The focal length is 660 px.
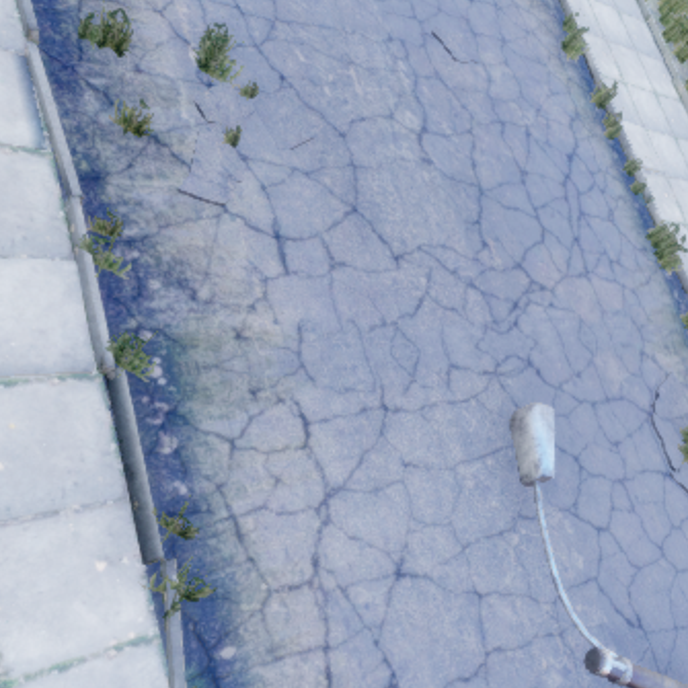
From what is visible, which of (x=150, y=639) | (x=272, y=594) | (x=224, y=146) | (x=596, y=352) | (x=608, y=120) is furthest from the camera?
(x=608, y=120)

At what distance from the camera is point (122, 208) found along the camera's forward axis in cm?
605

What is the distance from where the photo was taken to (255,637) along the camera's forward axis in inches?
193

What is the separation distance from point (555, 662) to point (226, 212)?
17.8 ft

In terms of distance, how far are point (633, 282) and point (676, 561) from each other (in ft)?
13.8

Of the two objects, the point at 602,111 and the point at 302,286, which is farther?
the point at 602,111

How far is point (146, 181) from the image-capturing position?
20.6 ft

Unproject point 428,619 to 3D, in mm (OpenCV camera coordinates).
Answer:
(771, 2484, 5617)

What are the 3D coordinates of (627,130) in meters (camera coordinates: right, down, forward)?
(4.97, -3.65, 11.40)

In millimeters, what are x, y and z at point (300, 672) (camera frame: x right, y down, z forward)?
(-321, 2568, 4920)

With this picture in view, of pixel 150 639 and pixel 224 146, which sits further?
pixel 224 146

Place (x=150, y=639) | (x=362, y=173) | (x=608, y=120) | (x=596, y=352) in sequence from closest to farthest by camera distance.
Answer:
(x=150, y=639) < (x=362, y=173) < (x=596, y=352) < (x=608, y=120)

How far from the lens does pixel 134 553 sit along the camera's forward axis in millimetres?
4797

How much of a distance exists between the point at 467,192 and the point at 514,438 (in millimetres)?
3350

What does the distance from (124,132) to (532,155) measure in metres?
5.86

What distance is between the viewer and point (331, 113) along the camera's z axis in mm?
7910

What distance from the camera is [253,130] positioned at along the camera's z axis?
23.6 feet

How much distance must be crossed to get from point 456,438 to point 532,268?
119 inches

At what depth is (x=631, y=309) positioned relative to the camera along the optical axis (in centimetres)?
932

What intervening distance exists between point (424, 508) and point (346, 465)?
0.90m

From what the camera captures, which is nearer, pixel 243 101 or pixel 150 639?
pixel 150 639

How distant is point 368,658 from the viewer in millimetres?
5211

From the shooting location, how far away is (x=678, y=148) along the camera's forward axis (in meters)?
12.4
